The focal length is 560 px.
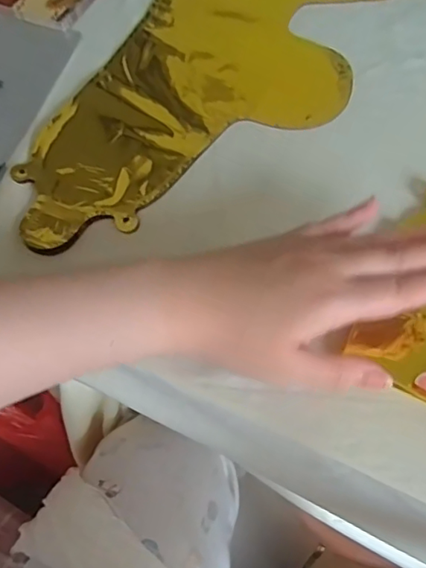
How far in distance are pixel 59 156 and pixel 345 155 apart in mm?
213

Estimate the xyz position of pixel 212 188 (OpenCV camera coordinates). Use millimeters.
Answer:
(1, -68, 423)

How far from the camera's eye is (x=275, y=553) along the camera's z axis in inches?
37.71

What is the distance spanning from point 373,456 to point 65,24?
0.439 meters

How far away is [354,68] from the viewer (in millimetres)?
469

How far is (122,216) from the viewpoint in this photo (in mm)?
410

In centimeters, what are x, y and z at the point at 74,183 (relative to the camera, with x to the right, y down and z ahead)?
(-10.0, -7.1, 42.7)

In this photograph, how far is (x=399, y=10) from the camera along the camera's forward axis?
0.499 metres

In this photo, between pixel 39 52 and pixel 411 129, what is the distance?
31.5 cm

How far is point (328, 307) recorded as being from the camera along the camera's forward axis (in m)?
0.295

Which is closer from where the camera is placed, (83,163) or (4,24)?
(83,163)

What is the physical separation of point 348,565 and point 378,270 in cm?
82.1

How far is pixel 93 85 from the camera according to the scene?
0.475 meters

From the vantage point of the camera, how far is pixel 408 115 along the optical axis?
43.7 cm

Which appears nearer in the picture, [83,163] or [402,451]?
[402,451]

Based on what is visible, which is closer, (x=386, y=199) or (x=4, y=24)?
(x=386, y=199)

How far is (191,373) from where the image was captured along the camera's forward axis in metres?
0.342

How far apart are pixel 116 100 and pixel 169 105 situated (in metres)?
0.042

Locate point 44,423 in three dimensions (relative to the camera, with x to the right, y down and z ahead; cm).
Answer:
(-17.1, 14.4, 57.4)

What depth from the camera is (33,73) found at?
0.500 meters

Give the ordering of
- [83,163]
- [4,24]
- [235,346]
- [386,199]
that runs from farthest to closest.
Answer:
[4,24] > [83,163] > [386,199] > [235,346]

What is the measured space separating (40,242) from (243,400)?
0.589 feet

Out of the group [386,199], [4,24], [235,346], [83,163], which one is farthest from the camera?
[4,24]
